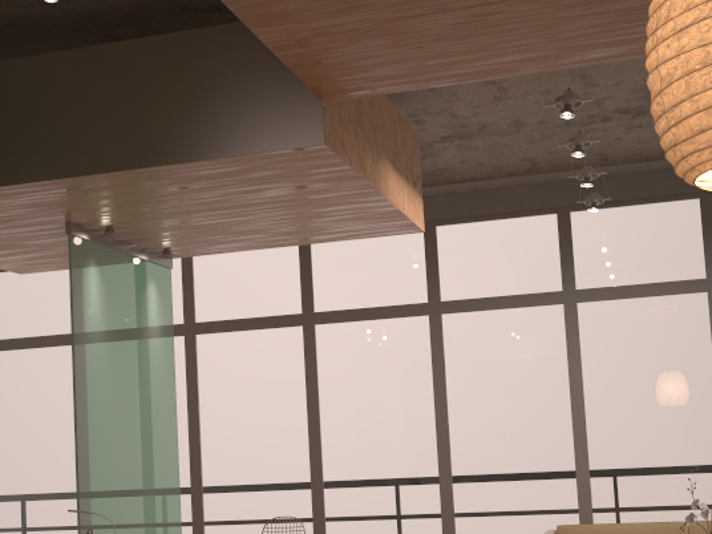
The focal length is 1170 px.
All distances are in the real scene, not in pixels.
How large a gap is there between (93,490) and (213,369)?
11.7 ft

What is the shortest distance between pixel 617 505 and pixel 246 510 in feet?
9.40

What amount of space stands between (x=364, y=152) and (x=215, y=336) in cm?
431

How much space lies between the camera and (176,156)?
16.3 ft

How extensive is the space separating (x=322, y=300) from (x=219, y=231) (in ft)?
9.61

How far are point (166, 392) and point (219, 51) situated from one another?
8.68ft

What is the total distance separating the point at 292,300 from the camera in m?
9.40

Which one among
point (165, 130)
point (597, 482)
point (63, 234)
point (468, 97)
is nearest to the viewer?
point (165, 130)

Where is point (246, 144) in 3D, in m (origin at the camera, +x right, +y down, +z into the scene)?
(-0.46, -0.51, 4.91)

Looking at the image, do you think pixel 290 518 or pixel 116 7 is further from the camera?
pixel 290 518

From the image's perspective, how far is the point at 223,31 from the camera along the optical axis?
5.00 m

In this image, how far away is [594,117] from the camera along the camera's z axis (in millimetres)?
7589

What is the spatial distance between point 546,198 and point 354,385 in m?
2.05

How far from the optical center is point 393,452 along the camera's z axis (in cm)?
903

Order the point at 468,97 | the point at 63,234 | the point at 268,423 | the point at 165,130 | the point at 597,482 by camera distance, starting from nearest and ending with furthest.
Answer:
the point at 165,130 → the point at 63,234 → the point at 468,97 → the point at 597,482 → the point at 268,423

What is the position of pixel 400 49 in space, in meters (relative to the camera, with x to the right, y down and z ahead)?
(0.16, -0.78, 4.28)

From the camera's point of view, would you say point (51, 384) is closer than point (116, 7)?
No

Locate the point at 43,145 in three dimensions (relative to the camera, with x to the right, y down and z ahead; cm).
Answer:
(-138, -54, 514)

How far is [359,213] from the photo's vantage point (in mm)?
6224

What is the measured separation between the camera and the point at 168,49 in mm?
5056

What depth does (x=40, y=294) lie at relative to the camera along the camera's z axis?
9970 millimetres

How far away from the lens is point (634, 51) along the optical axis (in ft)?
14.7

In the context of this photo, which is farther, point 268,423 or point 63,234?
point 268,423
